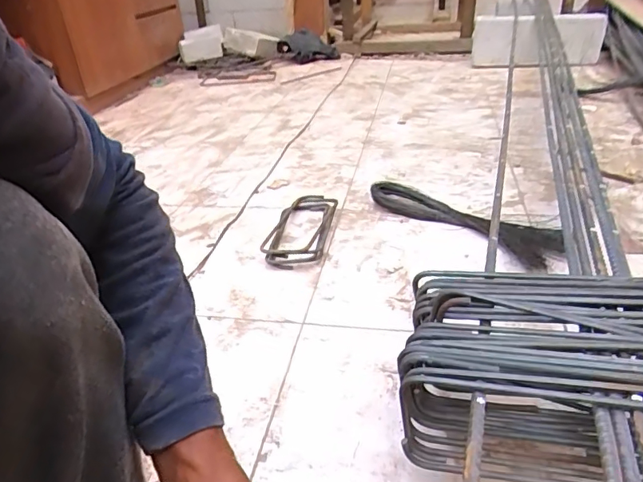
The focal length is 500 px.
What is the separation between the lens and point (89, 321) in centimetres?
21.8

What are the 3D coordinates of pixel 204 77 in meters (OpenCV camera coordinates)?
(-0.636, -0.890, 2.714)

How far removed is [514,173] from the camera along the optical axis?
1.262 m

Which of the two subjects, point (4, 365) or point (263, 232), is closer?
point (4, 365)

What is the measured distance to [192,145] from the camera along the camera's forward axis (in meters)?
1.713

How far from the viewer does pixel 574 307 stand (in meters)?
0.492

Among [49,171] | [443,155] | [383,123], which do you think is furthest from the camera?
[383,123]

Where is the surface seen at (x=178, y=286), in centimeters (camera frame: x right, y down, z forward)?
(-9.2, 2.9, 32.2)

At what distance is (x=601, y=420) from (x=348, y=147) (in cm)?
123.6

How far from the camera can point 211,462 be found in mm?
264

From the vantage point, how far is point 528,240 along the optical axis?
947 millimetres

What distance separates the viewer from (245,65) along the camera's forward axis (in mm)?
2784

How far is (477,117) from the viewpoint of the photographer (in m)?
1.650

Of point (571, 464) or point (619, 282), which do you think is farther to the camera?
point (619, 282)

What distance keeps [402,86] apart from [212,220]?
1.333 m

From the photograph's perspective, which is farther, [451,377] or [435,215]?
[435,215]

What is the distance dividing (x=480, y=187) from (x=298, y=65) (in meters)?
1.791

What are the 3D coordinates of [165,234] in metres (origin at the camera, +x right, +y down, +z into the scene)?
(-0.104, -0.005, 0.334)

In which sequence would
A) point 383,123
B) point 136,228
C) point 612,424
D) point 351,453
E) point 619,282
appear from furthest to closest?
1. point 383,123
2. point 351,453
3. point 619,282
4. point 612,424
5. point 136,228

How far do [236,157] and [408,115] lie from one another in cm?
66.0

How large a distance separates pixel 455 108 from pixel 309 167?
72.9 cm

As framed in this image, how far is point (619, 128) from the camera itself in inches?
59.42

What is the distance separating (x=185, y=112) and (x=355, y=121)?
809mm
